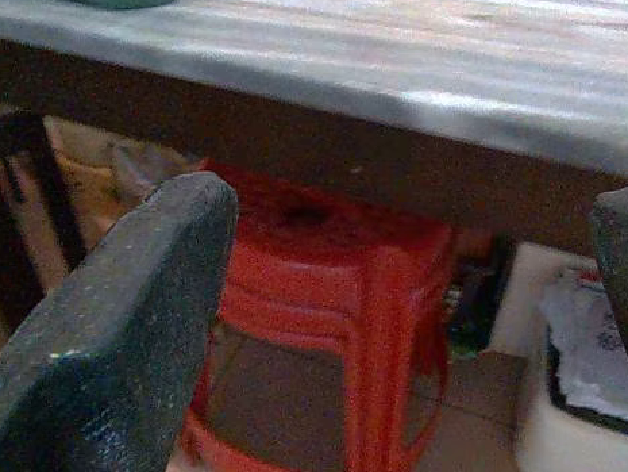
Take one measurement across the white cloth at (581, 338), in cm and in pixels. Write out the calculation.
Actual span ≈ 18.4 cm
Edges: (558, 279), (612, 416)
Span in pixels = sqrt((612 - 558)^2 + (416 - 279)^2) = 147 px
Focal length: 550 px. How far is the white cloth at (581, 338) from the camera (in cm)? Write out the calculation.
Distance from the camera = focal length * actual span / span in pixels = 550 * 18.4 / 147 = 68.8 cm
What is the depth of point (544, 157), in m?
0.218
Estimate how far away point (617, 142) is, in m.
0.207
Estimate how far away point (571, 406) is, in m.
0.645
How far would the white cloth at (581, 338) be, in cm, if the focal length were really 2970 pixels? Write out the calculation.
Distance from the camera = focal length * actual span / span in pixels = 2970 * 18.4 / 147 = 371.8 cm
